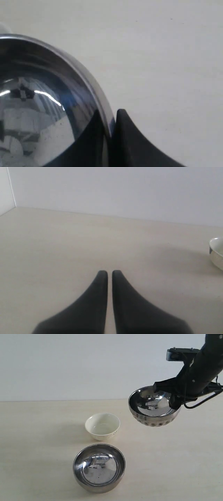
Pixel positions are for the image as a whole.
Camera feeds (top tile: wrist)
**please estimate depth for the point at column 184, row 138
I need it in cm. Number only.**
27.6

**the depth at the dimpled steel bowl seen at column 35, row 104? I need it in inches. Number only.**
6.0

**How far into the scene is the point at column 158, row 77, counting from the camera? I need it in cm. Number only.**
29.1

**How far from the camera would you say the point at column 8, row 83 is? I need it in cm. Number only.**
15.8

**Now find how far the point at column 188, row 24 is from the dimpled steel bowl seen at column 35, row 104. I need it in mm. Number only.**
272

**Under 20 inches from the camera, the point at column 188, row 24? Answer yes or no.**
Yes.

